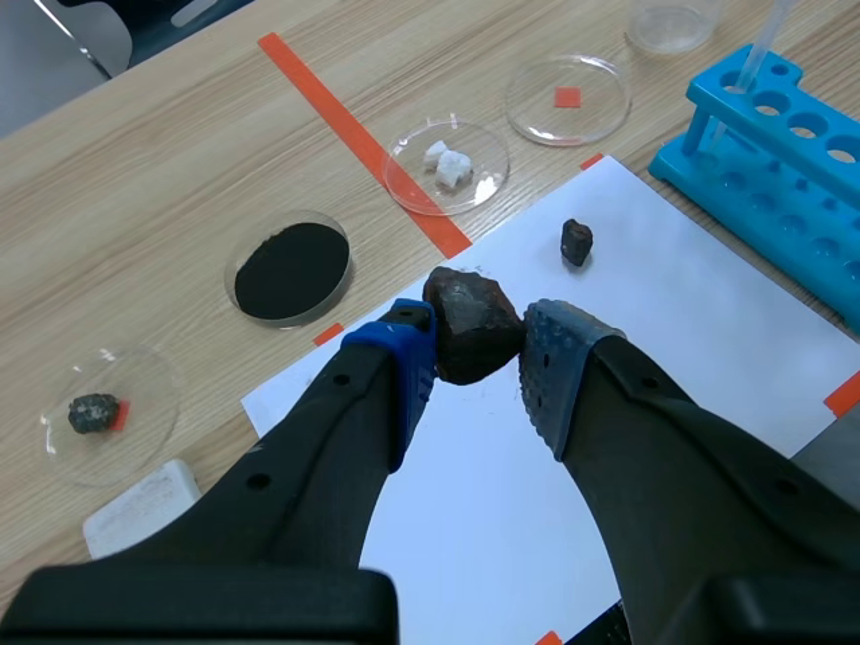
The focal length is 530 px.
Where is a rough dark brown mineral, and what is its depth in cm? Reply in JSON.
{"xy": [479, 325], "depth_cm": 13.7}
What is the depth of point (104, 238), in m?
0.41
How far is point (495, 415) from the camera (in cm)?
29.8
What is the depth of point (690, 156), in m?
0.34
